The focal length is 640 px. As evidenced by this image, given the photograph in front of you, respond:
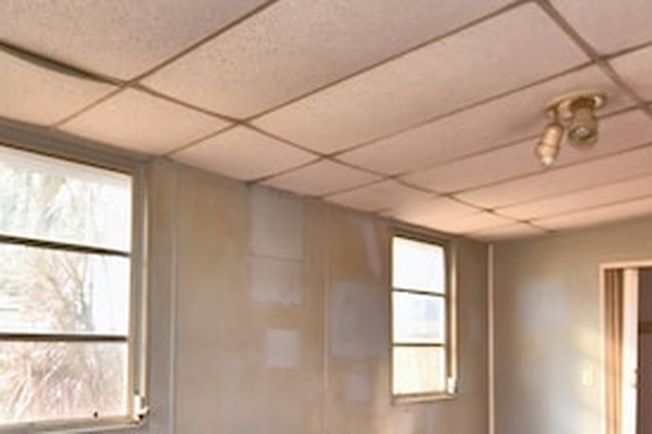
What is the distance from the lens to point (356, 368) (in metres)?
4.09

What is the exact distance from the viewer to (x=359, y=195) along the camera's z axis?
3938 mm

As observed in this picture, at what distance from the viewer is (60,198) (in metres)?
2.66

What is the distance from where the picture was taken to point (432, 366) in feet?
16.5

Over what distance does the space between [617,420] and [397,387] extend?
1.78 meters

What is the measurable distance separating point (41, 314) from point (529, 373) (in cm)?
414

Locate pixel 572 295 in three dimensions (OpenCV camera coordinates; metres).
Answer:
(1.89, 0.66, 5.29)

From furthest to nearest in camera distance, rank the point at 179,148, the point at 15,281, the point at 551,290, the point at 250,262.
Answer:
the point at 551,290 → the point at 250,262 → the point at 179,148 → the point at 15,281

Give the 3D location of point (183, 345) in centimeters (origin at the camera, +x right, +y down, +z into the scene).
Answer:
(-69, 62, 297)

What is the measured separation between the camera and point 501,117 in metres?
2.79

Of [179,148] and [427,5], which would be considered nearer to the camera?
[427,5]

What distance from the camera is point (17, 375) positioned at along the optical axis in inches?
93.0

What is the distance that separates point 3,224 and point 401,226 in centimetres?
298

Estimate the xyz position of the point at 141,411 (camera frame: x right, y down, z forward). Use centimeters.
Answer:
(-84, 88, 271)

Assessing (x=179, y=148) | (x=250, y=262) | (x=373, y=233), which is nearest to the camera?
(x=179, y=148)

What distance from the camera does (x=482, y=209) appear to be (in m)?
4.46

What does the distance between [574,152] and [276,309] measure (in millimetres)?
1674

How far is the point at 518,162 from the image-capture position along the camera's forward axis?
3438 millimetres

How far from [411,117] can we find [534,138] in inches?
26.9

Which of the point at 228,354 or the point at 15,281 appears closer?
the point at 15,281

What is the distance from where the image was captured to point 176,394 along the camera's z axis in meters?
2.89

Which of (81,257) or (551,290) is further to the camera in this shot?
(551,290)

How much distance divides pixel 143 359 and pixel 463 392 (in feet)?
10.4
